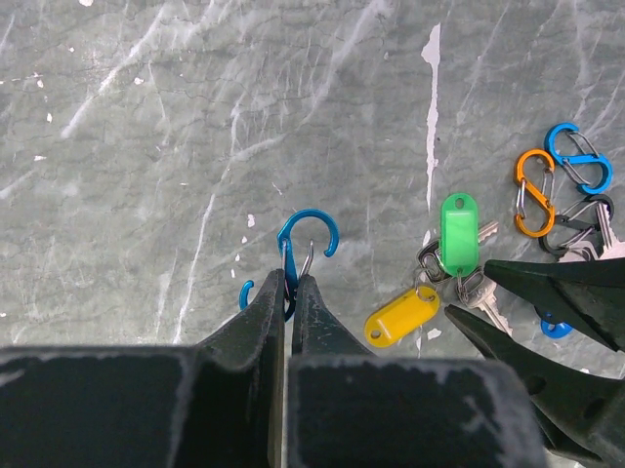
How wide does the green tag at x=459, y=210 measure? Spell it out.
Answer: two centimetres
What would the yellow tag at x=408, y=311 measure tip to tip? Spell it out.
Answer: five centimetres
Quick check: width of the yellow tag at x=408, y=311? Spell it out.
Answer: two centimetres
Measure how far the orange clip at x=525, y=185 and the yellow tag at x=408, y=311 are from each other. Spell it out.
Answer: ten centimetres
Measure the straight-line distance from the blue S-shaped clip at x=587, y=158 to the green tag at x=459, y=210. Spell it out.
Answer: eight centimetres
